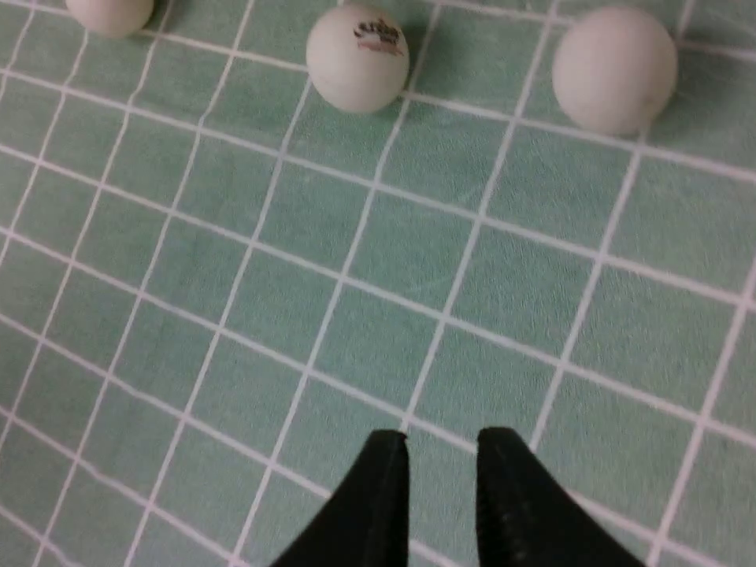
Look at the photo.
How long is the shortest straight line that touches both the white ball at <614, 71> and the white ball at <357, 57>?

61 mm

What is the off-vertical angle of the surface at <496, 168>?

90°

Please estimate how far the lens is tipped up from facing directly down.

27°

